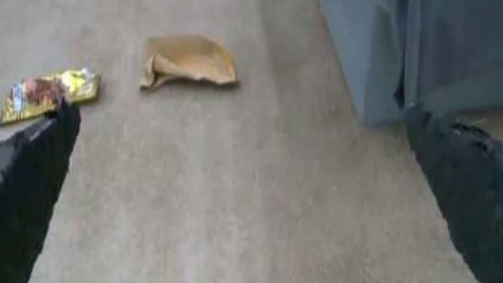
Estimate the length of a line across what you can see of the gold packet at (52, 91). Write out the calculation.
Physical size ≈ 19.8 cm
Opposite edges: (3, 105), (99, 80)
Size in the image = √((99 - 3)² + (105 - 80)²) = 99 px
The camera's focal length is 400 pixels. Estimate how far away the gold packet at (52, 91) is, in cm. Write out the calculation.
Depth = focal length × physical size / size in the image = 400 × 19.8 / 99 = 80.0 cm
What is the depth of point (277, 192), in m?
0.583
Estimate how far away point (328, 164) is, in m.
0.594
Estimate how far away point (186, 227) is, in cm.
57.3
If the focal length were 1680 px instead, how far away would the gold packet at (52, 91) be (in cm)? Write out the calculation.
Depth = focal length × physical size / size in the image = 1680 × 19.8 / 99 = 336.0 cm
